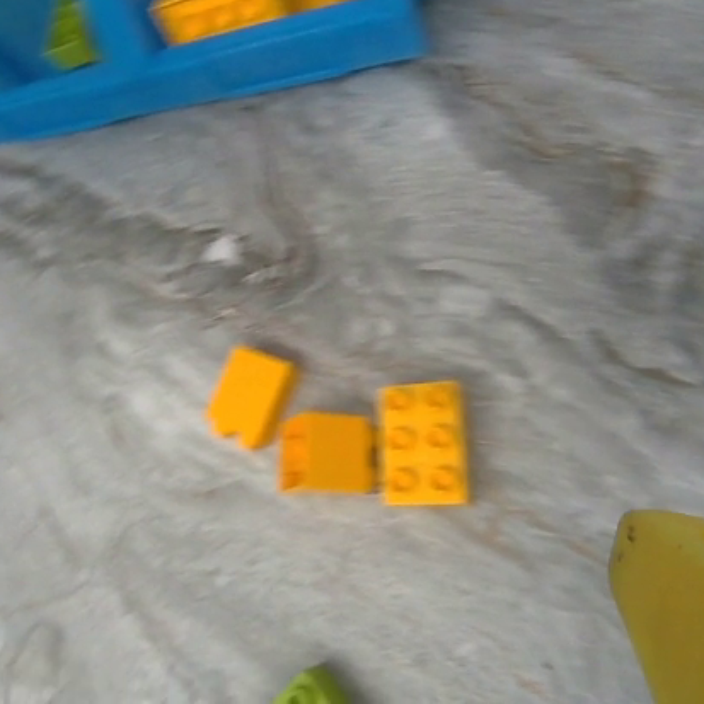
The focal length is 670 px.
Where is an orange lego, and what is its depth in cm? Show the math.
Location: (421, 418)
Opposite edges: (420, 385), (427, 504)
Size in pixels = √((427 - 420)² + (504 - 385)²) = 119 px
True size ≈ 4.6 cm
Distance = focal length × true size / size in pixels = 670 × 4.6 / 119 = 25.9 cm
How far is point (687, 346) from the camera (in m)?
0.25
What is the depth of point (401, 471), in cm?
25.8
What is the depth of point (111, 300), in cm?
38.3
